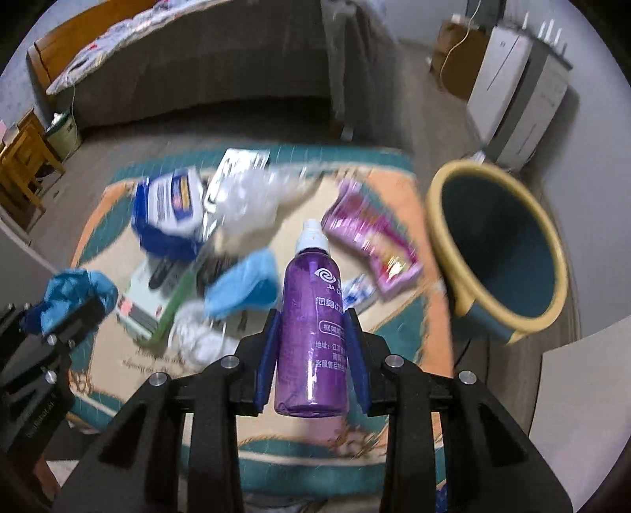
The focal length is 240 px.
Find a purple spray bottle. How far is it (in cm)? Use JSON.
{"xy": [312, 332], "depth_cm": 10.2}
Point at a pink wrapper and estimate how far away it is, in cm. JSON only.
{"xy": [375, 241], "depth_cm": 23.0}
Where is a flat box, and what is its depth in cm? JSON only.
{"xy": [150, 300], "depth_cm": 20.3}
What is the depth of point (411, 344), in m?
0.20
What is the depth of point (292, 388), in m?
0.09
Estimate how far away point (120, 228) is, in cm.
26.9
